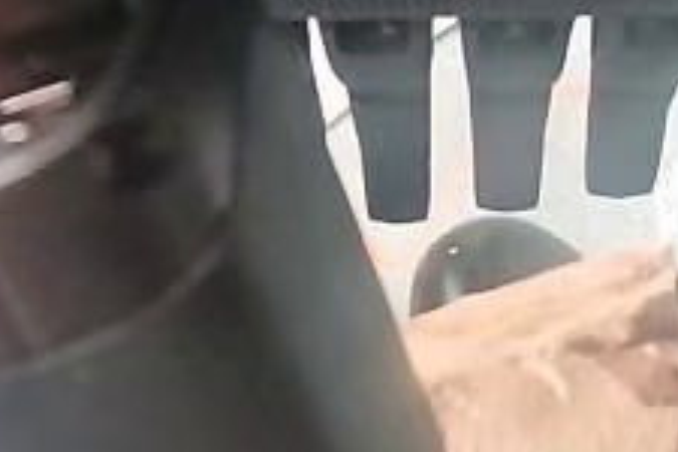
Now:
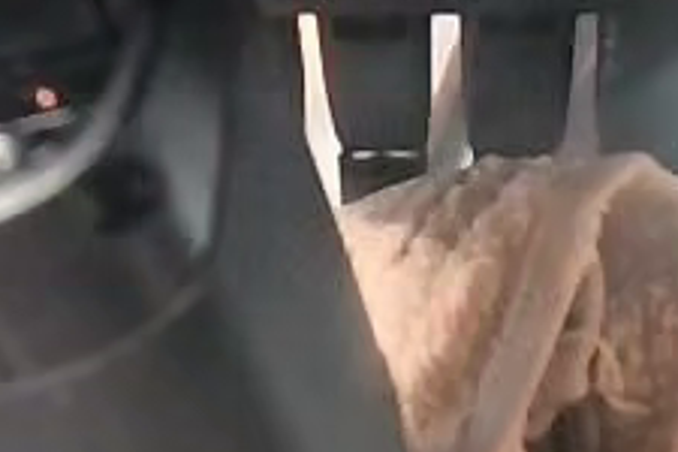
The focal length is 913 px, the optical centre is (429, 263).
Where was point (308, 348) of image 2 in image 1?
on the gripper
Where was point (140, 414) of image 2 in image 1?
on the gripper
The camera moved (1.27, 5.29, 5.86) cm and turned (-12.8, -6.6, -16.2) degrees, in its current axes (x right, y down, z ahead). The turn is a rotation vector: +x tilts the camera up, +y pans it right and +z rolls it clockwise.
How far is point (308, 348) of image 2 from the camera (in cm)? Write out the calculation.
Match in image 1: it moves with the camera, so can't triangulate
Estimated depth ≈ 7.0 cm
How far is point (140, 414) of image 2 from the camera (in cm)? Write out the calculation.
Match in image 1: it moves with the camera, so can't triangulate
Estimated depth ≈ 6.3 cm
